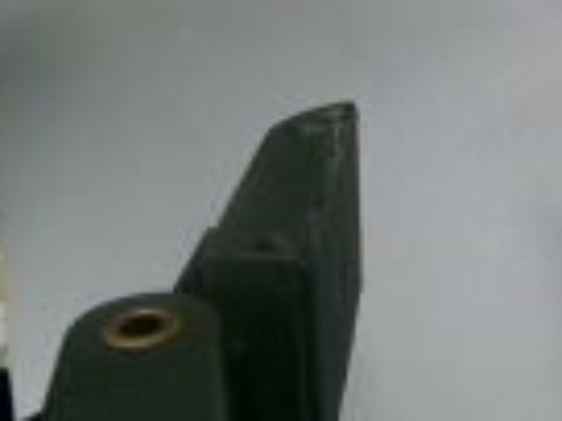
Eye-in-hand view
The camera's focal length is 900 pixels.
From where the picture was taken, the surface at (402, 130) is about 187 millimetres away.
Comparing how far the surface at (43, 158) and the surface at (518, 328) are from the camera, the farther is the surface at (43, 158).
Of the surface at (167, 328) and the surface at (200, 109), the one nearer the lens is the surface at (167, 328).
